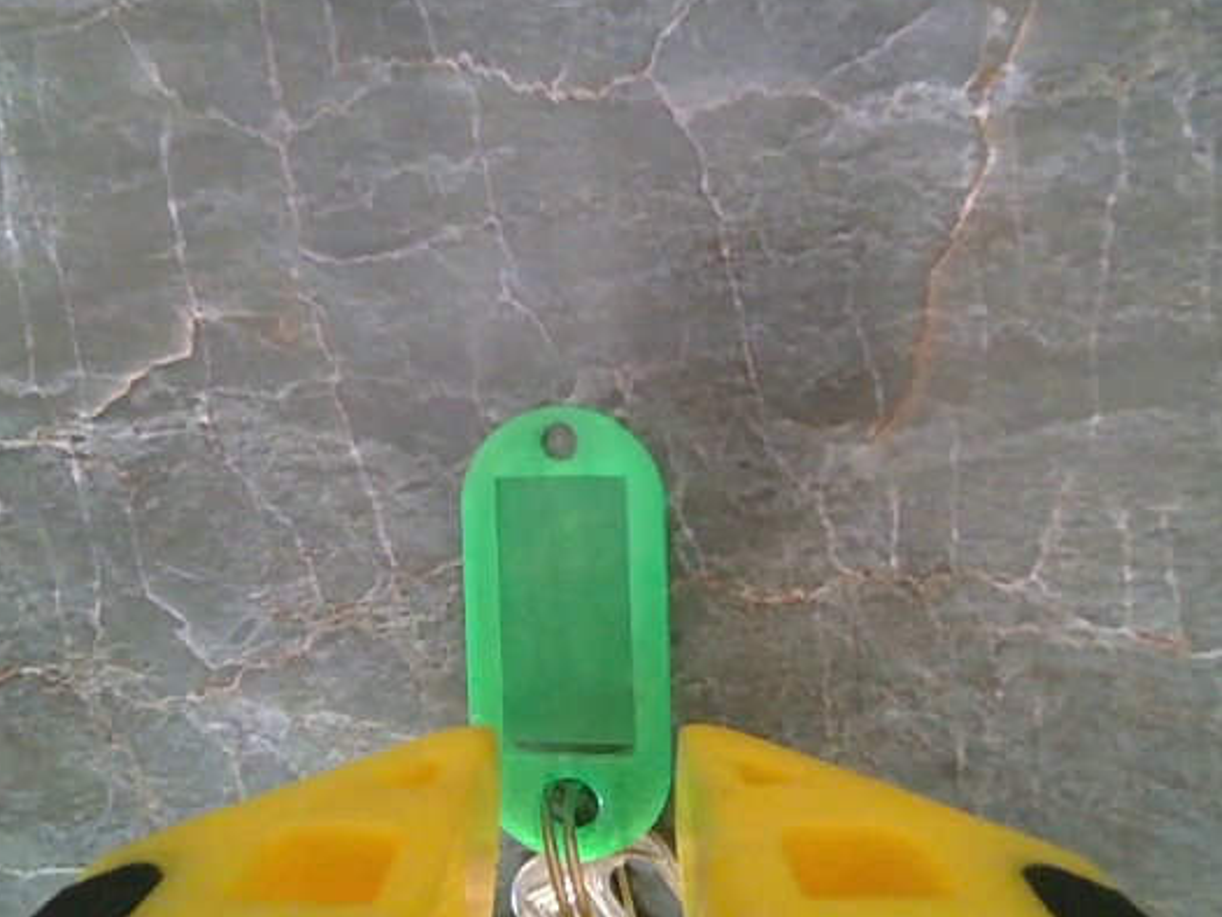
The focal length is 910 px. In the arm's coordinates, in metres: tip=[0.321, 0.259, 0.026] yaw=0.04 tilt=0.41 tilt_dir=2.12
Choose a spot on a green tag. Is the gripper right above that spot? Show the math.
Green tag: at (564, 617)
Spot straight below the gripper: (599, 748)
Error right in the image ≈ -0.004 m
Error up in the image ≈ 0.014 m
Image right, in the arm's axes = (cos(yaw), sin(yaw)) = (cos(0.04), sin(0.04)) = (0.999, 0.040)
Image up, in the arm's axes = (-sin(yaw), cos(yaw)) = (-0.040, 0.999)
Move = error right × image right + error up × image up = -0.004 × (0.999, 0.040) + 0.014 × (-0.040, 0.999) = (-0.005, 0.014) m
New position = tip + move = (0.321, 0.259) + (-0.005, 0.014) = (0.316, 0.273) m
Distance to move = √((-0.005)² + 0.014²) = 0.015 m
Lined up (within 0.02 m)? 0.015 < 0.02, so yes
